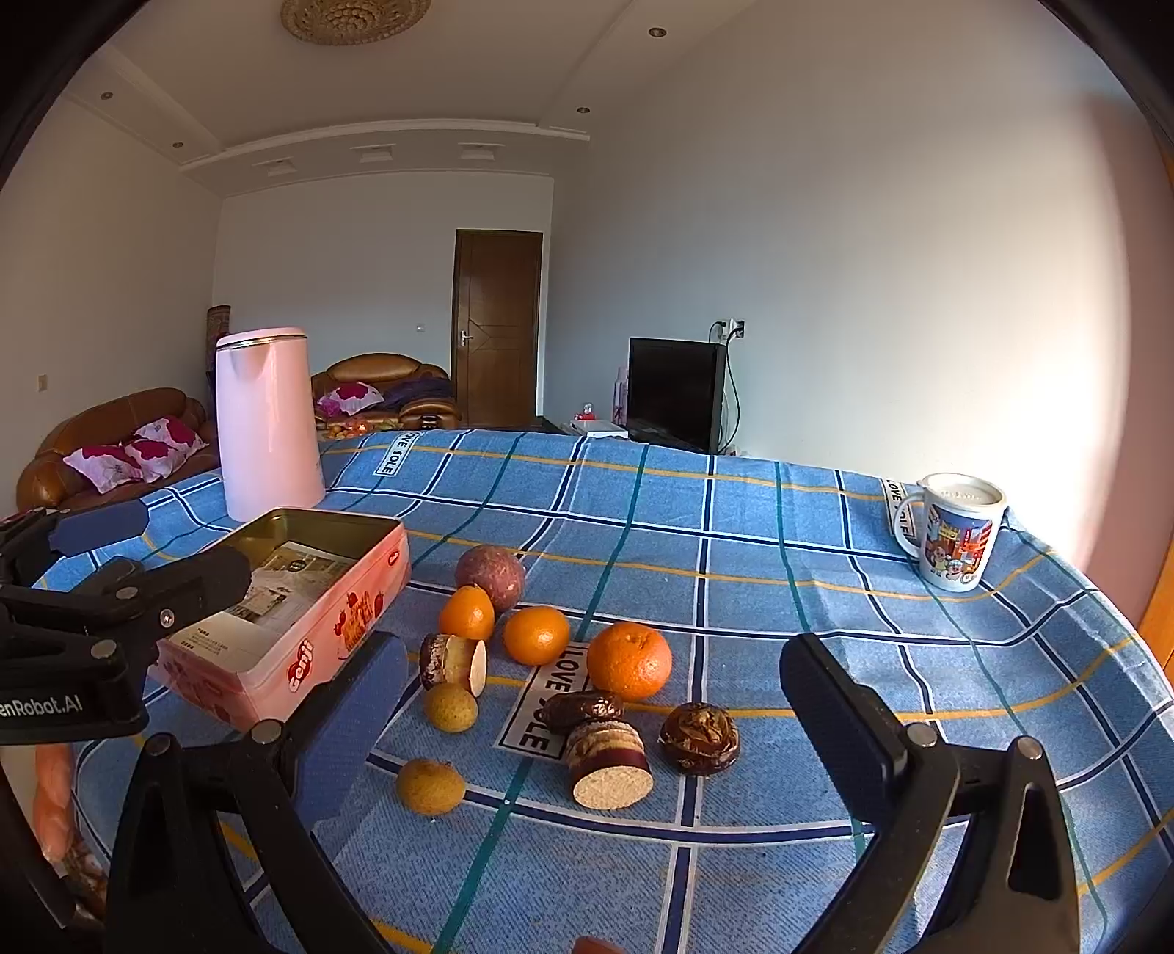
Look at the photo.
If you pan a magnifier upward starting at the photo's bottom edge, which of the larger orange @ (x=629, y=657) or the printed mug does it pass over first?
the larger orange
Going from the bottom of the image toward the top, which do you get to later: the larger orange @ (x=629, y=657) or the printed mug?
the printed mug
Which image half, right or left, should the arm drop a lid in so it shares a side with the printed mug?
right
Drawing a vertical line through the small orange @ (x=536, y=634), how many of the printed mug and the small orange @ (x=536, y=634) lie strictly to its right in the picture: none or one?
one
